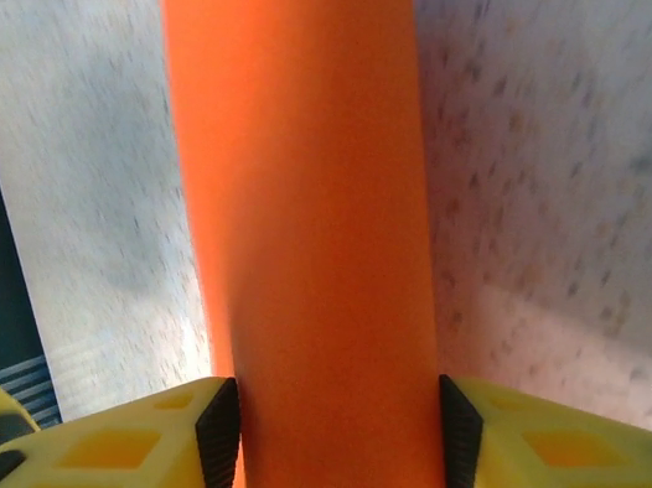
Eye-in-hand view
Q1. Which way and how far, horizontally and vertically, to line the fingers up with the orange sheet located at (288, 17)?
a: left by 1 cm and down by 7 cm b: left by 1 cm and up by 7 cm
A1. b: left by 1 cm and up by 7 cm

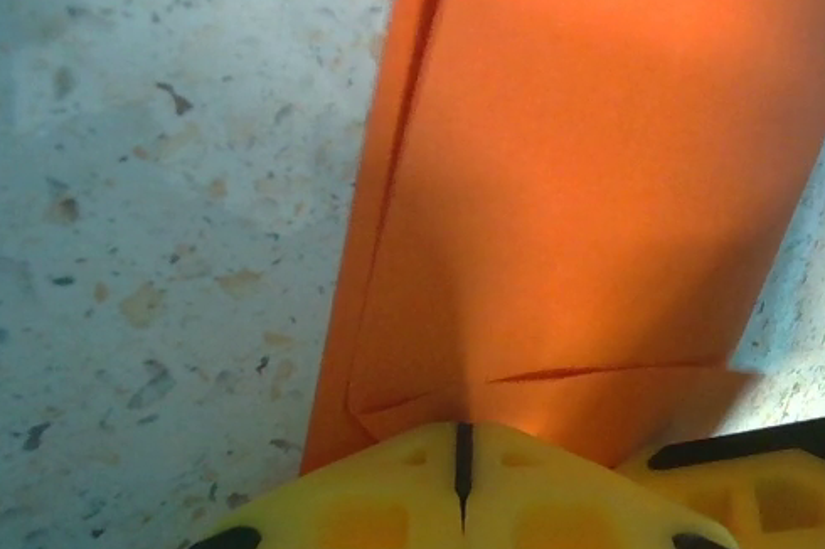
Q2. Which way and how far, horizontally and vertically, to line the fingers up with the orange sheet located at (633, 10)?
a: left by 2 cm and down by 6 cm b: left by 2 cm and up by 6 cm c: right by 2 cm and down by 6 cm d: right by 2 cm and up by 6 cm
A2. d: right by 2 cm and up by 6 cm

